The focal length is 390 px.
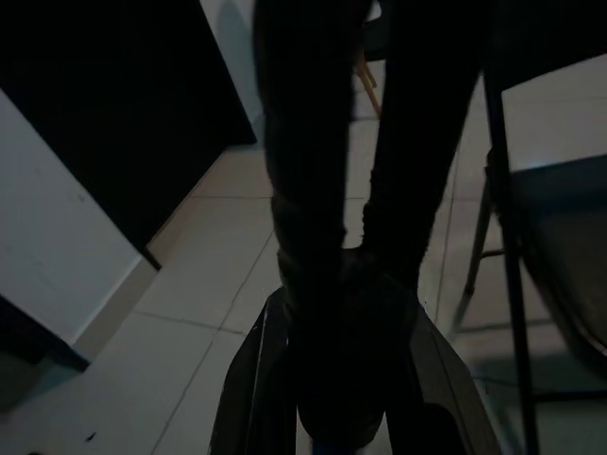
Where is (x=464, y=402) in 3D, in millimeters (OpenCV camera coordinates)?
(28, 32, 68)

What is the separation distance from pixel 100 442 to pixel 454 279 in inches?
36.81

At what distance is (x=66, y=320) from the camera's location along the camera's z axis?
101.7cm

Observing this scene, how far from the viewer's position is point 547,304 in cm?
47.4

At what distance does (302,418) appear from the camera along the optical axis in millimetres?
83

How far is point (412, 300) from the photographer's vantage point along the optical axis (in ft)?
0.25

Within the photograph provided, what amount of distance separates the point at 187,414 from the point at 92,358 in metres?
0.38

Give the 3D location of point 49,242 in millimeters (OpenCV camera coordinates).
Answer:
(-645, 50, 970)

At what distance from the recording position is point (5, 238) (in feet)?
2.92

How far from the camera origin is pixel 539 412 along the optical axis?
2.346ft

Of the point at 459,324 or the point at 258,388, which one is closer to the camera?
the point at 258,388

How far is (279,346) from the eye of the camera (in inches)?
3.07

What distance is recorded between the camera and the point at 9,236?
0.90 m

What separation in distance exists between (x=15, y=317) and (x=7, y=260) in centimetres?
13.9

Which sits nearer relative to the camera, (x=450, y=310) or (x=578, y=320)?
(x=578, y=320)

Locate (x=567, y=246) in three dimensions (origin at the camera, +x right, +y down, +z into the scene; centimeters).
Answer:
(35.1, 3.3, 51.2)

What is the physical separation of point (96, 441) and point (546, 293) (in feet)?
3.26

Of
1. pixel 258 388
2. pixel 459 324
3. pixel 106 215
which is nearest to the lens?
pixel 258 388

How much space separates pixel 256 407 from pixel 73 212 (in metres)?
1.13

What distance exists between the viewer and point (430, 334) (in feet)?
0.26

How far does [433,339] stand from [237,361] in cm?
4.0

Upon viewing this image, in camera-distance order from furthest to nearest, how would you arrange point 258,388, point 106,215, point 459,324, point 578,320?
point 106,215 > point 459,324 > point 578,320 > point 258,388

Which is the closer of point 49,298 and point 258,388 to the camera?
point 258,388
